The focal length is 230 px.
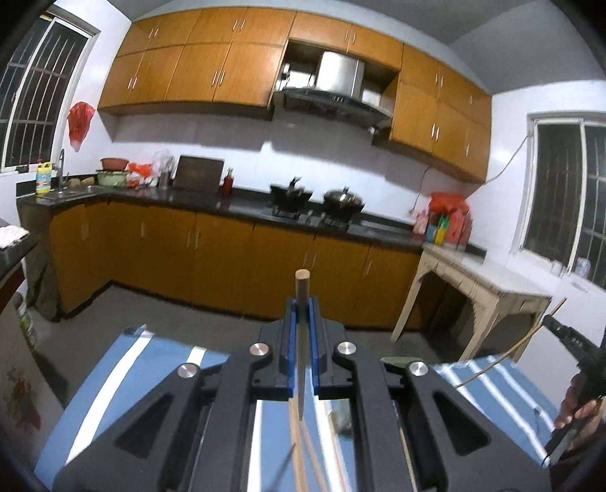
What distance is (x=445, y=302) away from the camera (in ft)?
5.533

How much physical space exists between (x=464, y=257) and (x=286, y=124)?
5.644 feet

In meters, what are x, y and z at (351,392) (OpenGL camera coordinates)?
(0.017, -0.051, -0.068)

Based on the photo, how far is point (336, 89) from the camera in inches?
55.63

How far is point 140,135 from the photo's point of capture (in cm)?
160.6

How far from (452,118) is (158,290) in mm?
2736

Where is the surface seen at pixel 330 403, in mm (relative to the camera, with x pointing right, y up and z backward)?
(54, -309, -383)

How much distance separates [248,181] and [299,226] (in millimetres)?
738

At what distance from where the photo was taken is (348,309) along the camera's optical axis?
1.625 metres

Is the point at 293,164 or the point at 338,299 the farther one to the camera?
the point at 293,164

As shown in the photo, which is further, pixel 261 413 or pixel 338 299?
pixel 338 299

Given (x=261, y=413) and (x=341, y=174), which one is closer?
(x=261, y=413)

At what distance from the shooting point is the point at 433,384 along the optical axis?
5.9 cm

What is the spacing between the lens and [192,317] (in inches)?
56.02

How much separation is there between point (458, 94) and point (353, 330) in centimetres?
226.7

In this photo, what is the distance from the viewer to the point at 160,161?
163.9 cm

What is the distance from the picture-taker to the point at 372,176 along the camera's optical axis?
191.5 centimetres

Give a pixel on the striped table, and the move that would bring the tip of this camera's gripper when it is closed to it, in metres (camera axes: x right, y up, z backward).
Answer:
[151, 356], offset (-0.314, -0.192, -0.238)
